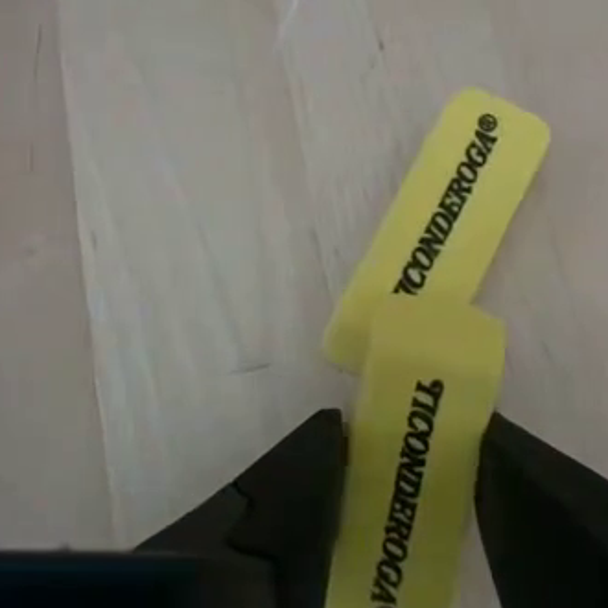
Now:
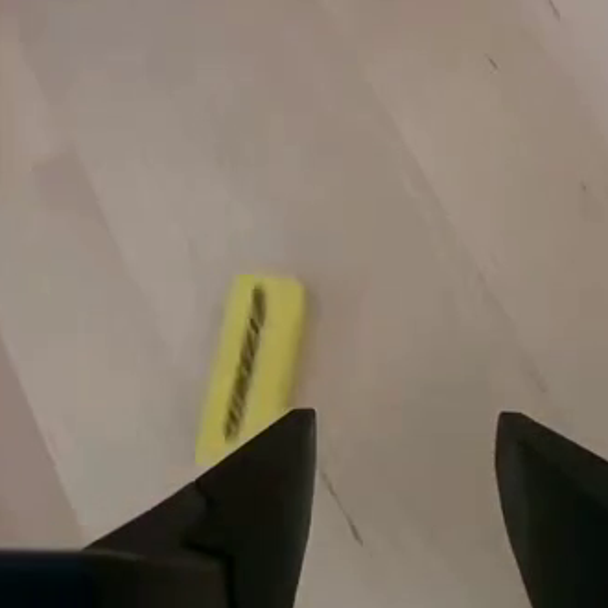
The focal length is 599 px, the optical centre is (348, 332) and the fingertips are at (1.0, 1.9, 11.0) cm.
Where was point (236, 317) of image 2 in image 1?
[443, 151]
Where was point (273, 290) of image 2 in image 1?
[509, 122]
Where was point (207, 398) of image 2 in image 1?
[366, 255]
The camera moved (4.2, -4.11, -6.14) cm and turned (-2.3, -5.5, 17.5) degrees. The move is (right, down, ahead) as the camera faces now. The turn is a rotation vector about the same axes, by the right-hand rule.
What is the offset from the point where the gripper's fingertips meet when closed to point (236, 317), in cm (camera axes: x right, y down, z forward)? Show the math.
Match in image 1: (443, 151)
Lens distortion: small
Corrected for the turn = (443, 151) rotated by (2.3, 5.5, -17.5) degrees = (439, 92)
Shift in y = 92 - 317 = -225 px
Pixels from centre = 92 - 332 = -240 px
Depth = (focal length * move down - pixels from centre * move ahead) / shift = (599 * (-4.11) - (-240) * (-6.14)) / (-225) = (-2461.89 - 1473.6) / (-225) = -3935.49 / (-225) = 17.5 cm
Right of the camera = (x - centre x) * depth / focal length = (236 - 348) * 17.5 / 599 = -3.3 cm
Down from the camera = (y - centre y) * depth / focal length = (317 - 332) * 17.5 / 599 = -0.4 cm
Offset = (right, down, depth) - fingertips = (-3.3, -0.4, 17.5) - (1.0, 1.9, 11.0) = (-4.3, -2.3, 6.5) cm
Between the fingers? no
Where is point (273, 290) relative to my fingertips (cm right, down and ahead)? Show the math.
Match in image 1: (509, 122)
Lens distortion: small
Corrected for the turn = (509, 122) rotated by (2.3, 5.5, -17.5) degrees = (496, 40)
Shift in y = 40 - 290 = -250 px
Pixels from centre = 40 - 332 = -292 px
Depth = (focal length * move down - pixels from centre * move ahead) / shift = (599 * (-4.11) - (-292) * (-6.14)) / (-250) = (-2461.89 - 1792.88) / (-250) = -4254.77 / (-250) = 17.0 cm
Right of the camera = (x - centre x) * depth / focal length = (273 - 348) * 17.0 / 599 = -2.1 cm
Down from the camera = (y - centre y) * depth / focal length = (290 - 332) * 17.0 / 599 = -1.2 cm
Offset = (right, down, depth) - fingertips = (-2.1, -1.2, 17.0) - (1.0, 1.9, 11.0) = (-3.1, -3.1, 6.0) cm
Between the fingers? no
